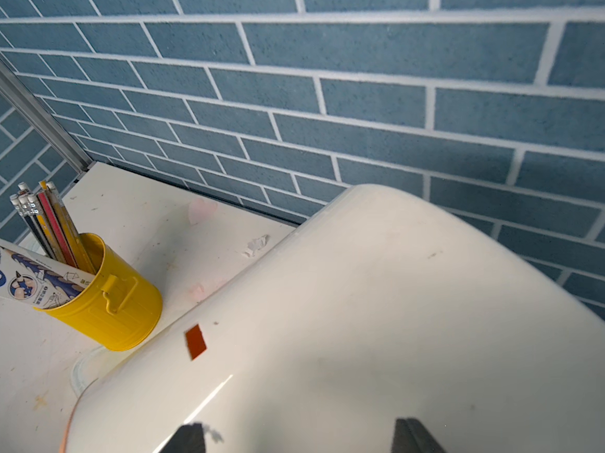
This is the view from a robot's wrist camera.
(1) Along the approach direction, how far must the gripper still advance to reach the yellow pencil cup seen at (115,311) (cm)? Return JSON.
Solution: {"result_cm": 25.1}
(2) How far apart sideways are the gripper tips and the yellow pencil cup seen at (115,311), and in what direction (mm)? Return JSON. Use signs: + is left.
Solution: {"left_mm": 197}
